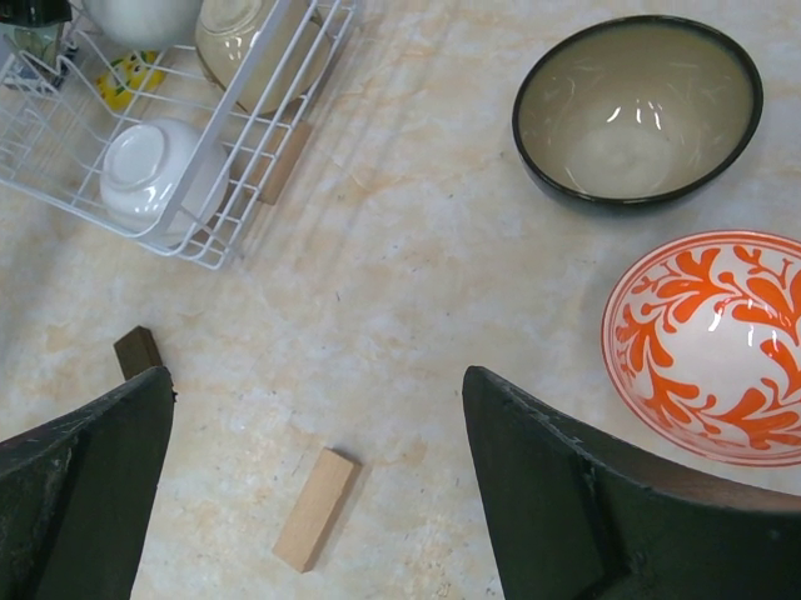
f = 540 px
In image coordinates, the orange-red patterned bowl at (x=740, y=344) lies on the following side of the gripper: right.
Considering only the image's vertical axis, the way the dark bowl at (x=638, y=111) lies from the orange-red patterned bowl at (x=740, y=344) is up.
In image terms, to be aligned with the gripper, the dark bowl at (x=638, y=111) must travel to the left.
